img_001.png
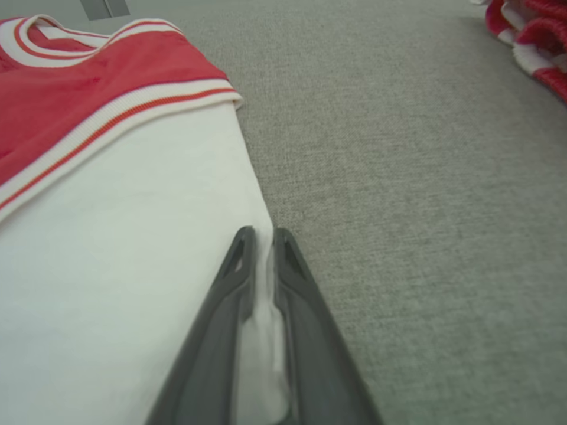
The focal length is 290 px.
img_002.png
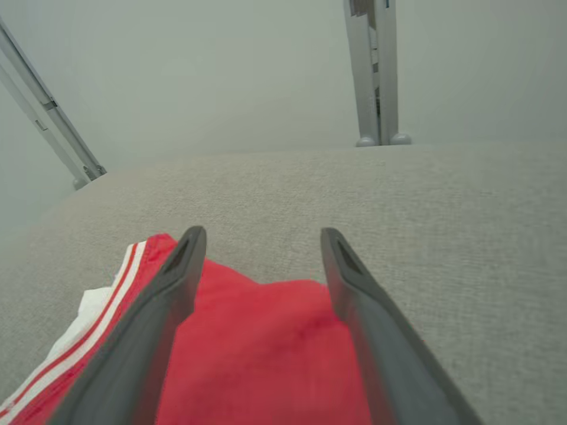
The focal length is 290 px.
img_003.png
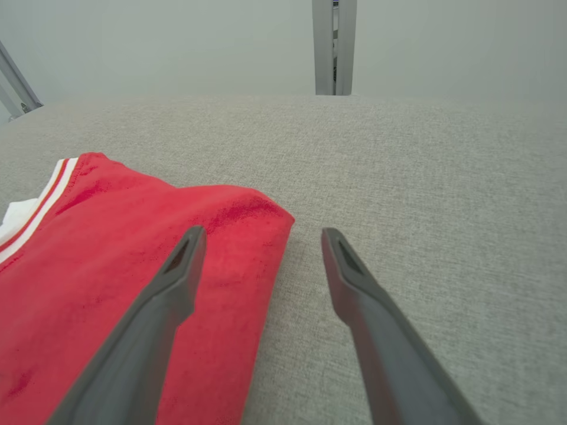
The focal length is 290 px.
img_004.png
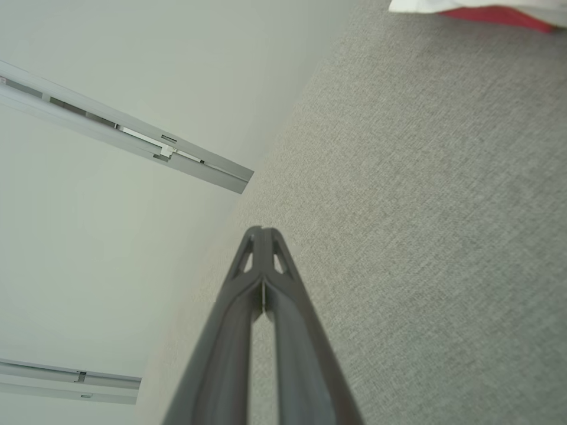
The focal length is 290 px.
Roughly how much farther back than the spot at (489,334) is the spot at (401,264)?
4.3 centimetres

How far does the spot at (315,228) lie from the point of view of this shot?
24.7 centimetres

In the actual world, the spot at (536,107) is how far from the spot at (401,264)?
9.6 centimetres

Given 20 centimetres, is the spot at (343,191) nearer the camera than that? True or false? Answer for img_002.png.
false

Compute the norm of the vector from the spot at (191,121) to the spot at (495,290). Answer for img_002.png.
75.4 centimetres

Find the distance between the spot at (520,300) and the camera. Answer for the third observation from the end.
16.5 centimetres

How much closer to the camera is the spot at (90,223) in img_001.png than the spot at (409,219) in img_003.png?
9.2 centimetres

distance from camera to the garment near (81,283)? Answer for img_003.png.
13.1 centimetres

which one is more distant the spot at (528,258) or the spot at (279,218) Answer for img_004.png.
the spot at (279,218)

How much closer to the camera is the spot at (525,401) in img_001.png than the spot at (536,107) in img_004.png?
6.3 centimetres

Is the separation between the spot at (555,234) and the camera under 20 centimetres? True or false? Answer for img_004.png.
true

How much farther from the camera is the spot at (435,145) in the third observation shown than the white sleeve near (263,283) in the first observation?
15.4 centimetres

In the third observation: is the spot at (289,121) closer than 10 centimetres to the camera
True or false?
false

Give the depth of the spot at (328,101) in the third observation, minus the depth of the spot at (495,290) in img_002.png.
16.0 centimetres

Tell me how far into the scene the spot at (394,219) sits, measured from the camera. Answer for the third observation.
18.8 centimetres

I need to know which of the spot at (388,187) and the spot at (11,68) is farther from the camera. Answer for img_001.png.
the spot at (11,68)

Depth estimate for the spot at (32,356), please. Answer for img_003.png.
11.5 centimetres

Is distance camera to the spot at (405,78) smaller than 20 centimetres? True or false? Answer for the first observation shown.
true

